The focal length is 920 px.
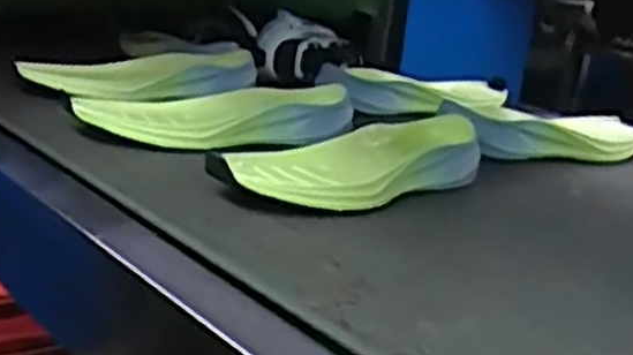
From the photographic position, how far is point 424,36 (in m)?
1.576

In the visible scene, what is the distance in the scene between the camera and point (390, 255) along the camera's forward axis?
632mm

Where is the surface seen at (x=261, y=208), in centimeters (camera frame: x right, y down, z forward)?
(-4.1, 2.3, 67.8)

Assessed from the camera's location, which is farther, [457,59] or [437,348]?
[457,59]

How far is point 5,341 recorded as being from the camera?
143.8cm

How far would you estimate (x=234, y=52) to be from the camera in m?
1.120

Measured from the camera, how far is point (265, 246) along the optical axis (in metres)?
0.620

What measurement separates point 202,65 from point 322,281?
55.5 centimetres

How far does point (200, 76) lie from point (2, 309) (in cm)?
69.1

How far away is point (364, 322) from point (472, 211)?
0.263 metres

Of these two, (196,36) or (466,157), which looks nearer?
(466,157)

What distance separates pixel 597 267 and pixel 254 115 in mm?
371

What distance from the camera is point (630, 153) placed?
3.355 feet

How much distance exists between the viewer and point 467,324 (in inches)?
20.42

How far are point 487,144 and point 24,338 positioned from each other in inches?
33.92

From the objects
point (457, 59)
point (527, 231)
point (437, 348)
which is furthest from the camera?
point (457, 59)

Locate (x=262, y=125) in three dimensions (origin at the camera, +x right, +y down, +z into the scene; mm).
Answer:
(-51, -50, 871)

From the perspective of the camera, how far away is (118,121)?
2.708 feet

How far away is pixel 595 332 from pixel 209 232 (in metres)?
0.262

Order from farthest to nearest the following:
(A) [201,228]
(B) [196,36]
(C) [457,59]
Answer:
(C) [457,59] → (B) [196,36] → (A) [201,228]

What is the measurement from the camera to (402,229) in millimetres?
691

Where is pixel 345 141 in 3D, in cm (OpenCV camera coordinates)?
(2.6, -3.2, 81.7)

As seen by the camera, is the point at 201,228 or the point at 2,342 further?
the point at 2,342
